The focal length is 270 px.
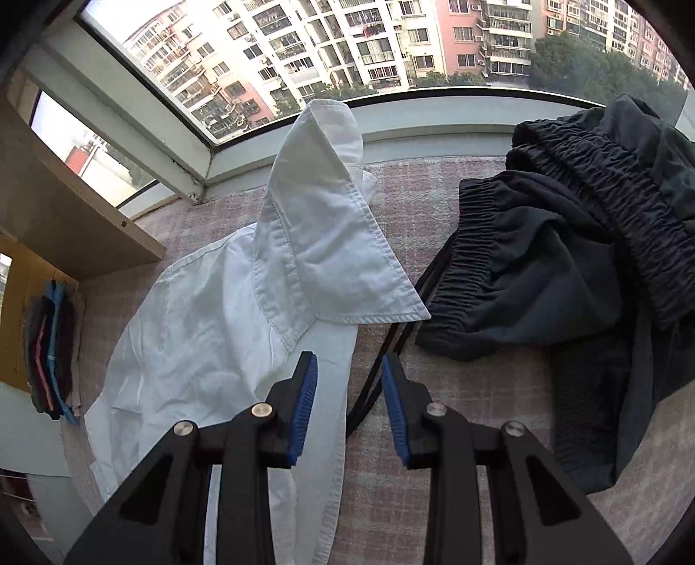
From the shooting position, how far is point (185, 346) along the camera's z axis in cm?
19.0

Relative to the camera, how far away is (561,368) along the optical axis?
0.12m

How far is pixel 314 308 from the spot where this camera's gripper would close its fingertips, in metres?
0.05

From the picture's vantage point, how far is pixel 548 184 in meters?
0.12

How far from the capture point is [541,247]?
0.387 feet

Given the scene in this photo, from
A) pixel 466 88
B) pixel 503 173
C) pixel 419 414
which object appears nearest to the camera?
pixel 419 414

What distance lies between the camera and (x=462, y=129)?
188 millimetres

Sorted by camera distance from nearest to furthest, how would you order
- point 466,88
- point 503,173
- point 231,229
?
point 503,173 → point 466,88 → point 231,229

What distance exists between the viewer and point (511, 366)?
140mm

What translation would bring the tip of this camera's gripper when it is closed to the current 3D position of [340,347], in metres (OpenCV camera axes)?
(-0.006, -0.001, 0.038)

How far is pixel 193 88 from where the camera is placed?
18.1cm

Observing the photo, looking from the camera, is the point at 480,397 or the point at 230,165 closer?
the point at 480,397

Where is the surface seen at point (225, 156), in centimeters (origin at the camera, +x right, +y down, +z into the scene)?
(-15.2, -16.5, 27.6)

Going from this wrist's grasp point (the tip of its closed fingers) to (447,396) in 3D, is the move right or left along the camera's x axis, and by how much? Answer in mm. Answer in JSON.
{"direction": "right", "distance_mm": 60}

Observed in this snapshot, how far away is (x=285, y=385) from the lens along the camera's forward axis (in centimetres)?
9.4

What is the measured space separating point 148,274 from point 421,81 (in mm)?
404

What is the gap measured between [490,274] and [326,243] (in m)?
0.10

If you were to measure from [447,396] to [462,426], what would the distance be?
0.297 feet

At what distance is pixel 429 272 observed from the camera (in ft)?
0.55

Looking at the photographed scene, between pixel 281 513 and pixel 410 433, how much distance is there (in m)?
0.15

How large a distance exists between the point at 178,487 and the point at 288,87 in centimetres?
29.5

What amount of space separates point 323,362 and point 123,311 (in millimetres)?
366

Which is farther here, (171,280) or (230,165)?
(230,165)

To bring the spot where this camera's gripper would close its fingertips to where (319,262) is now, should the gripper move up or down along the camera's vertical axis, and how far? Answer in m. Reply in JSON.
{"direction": "up", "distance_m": 0.053}

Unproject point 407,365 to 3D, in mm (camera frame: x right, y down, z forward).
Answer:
(38, 48, 163)

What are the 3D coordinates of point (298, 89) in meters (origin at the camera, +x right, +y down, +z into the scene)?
(-0.049, -0.197, 0.205)

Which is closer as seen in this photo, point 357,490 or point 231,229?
point 357,490
